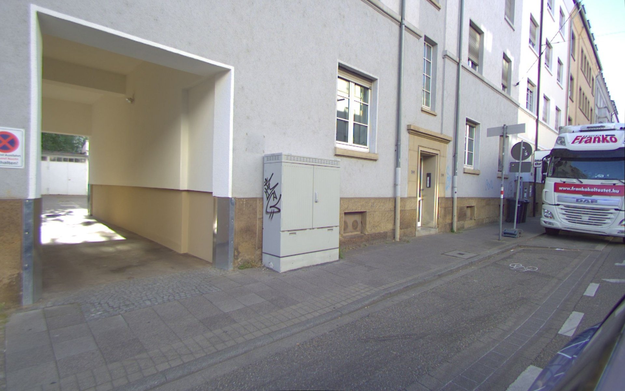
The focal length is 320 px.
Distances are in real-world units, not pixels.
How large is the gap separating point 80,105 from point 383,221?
11909 mm

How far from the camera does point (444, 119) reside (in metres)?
10.2

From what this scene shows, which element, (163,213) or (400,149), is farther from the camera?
(400,149)

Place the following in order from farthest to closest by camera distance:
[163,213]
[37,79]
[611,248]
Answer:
[611,248]
[163,213]
[37,79]

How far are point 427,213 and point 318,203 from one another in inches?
229

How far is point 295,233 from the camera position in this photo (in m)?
5.32

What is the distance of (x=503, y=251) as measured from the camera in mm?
7732

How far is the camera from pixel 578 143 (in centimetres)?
1038

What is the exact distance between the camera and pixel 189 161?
6214 millimetres

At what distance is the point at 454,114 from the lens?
34.9ft

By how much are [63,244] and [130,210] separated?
233 cm

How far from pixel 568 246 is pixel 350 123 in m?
6.92

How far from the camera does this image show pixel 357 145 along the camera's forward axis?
24.6 feet

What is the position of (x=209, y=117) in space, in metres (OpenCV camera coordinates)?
(-1.70, -1.24, 5.56)

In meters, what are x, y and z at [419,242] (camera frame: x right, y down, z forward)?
(2.78, 1.21, 8.04)

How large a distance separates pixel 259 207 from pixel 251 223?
0.99ft

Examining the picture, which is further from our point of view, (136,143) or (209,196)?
(136,143)

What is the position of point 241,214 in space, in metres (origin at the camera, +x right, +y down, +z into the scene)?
(-1.08, 0.35, 5.19)

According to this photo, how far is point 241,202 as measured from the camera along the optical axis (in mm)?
5188

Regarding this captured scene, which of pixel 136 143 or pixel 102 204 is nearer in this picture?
pixel 136 143

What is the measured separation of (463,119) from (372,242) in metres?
6.28

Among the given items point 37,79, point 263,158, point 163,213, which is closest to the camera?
point 37,79

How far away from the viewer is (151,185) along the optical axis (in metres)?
7.47
